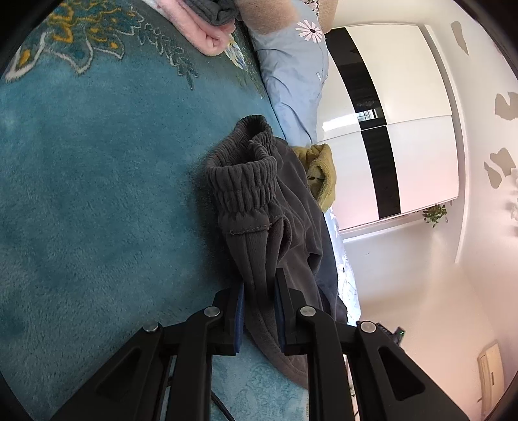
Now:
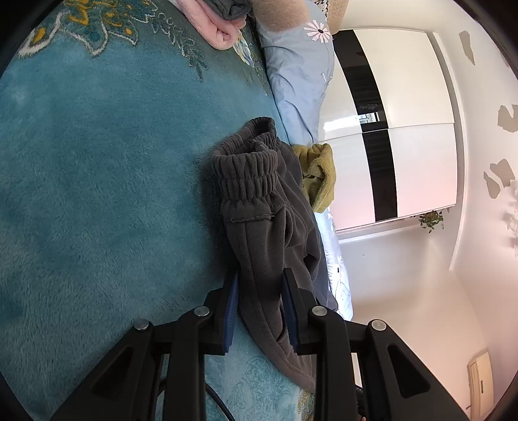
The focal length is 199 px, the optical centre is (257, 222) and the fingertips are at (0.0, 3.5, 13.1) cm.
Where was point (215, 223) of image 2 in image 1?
[211, 232]
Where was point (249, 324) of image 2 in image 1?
[252, 332]
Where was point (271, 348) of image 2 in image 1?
[275, 355]
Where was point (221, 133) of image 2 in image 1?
[215, 140]
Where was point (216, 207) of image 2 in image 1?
[212, 216]
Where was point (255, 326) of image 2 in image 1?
[258, 336]
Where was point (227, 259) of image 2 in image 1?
[224, 269]
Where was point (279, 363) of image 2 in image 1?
[284, 368]
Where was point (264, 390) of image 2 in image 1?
[270, 395]
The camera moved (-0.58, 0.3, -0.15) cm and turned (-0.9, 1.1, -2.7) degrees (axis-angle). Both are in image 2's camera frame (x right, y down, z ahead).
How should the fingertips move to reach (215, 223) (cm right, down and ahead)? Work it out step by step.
Same point in image 1: (211, 232)
Lens distortion: small
Corrected for the turn = (211, 232) rotated by (0.9, -1.1, 2.7) degrees = (207, 227)
Shift in x = 207 - 215 = -8 px, too small to triangulate
Depth by eye ≈ 14.7 cm
Right of the camera = (x - centre x) × depth / focal length = (215 - 257) × 14.7 / 199 = -3.1 cm
Down from the camera = (y - centre y) × depth / focal length = (223 - 222) × 14.7 / 199 = 0.1 cm
From the fingertips = (right, down, depth) - fingertips = (-3.1, 0.1, 14.7) - (0.0, 3.5, 13.1) = (-3.1, -3.4, 1.6) cm
Between the fingers? no
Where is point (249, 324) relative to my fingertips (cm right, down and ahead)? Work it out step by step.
Same point in image 1: (252, 332)
Lens distortion: too large to triangulate
Depth by eye ≈ 14.6 cm
Right of the camera ≈ -0.6 cm
Down from the camera ≈ 8.2 cm
From the fingertips = (right, down, depth) - fingertips = (-0.6, 8.2, 14.6) - (0.0, 3.5, 13.1) = (-0.6, 4.7, 1.5) cm
Between the fingers? no
